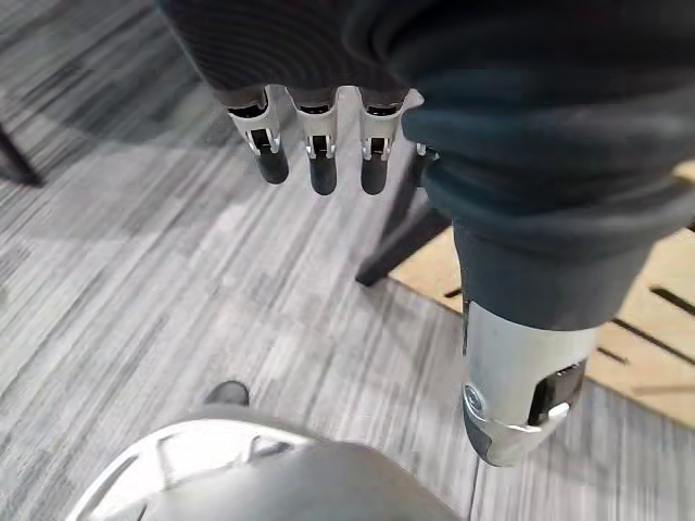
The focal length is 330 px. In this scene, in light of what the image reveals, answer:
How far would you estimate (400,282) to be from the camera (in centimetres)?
78.6

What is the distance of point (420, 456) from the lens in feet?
2.133

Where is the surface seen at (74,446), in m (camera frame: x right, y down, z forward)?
(-0.450, 0.281, 0.521)

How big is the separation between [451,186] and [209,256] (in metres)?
0.707

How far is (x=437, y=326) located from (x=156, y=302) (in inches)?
23.36

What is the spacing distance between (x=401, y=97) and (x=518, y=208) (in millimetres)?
79

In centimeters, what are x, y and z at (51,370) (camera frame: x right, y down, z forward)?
(-51.2, 16.8, 55.0)

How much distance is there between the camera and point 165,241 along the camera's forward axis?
0.683 meters

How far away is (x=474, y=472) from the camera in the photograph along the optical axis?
67.0cm

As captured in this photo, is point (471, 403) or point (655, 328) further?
point (655, 328)

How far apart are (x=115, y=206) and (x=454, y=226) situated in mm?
811

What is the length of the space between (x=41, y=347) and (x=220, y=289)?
299mm

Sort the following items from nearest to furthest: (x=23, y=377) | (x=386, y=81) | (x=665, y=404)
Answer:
1. (x=386, y=81)
2. (x=23, y=377)
3. (x=665, y=404)

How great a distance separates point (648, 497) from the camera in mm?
766

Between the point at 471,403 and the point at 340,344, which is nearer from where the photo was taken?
the point at 471,403

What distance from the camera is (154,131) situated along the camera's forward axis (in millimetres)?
782

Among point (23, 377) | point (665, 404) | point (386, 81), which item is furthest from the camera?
point (665, 404)

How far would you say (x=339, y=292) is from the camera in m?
0.738

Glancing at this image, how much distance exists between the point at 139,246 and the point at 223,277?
0.568ft

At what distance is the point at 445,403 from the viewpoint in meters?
0.707

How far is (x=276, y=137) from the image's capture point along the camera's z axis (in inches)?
6.00

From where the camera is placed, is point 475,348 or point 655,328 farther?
point 655,328

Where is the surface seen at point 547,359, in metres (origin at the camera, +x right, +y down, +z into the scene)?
(0.047, 0.022, 0.081)
